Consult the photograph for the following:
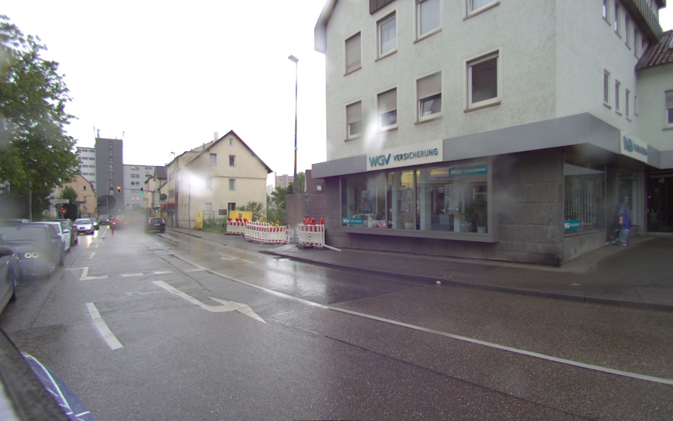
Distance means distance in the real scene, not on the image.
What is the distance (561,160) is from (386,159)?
5253 millimetres

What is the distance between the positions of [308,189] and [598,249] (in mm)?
45365

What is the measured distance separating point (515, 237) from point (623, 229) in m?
4.82

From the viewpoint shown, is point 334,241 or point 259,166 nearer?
point 334,241

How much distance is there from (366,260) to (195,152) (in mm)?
44343

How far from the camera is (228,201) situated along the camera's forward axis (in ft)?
141

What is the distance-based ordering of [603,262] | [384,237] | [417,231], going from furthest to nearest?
[384,237] > [417,231] > [603,262]

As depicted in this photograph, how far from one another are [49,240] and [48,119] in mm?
18688

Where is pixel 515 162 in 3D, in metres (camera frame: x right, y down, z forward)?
(5.01, -1.23, 9.53)

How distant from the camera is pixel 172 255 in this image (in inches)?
602

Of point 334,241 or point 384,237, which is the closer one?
point 384,237

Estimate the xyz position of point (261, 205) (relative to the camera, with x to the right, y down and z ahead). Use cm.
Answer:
(-809, -44, 4049)

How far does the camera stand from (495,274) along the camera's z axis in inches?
398

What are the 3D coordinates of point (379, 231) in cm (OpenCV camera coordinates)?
(181, 81, 1307)

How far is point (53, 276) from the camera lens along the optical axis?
371 inches

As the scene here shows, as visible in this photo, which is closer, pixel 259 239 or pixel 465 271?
pixel 465 271

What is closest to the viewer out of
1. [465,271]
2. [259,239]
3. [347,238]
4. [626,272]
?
[626,272]

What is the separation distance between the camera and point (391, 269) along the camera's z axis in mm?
9878

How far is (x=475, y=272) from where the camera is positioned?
10.4m

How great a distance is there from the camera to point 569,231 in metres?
9.06

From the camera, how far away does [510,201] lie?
31.7 feet

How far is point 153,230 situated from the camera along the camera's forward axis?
3481cm

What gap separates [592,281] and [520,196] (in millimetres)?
2833
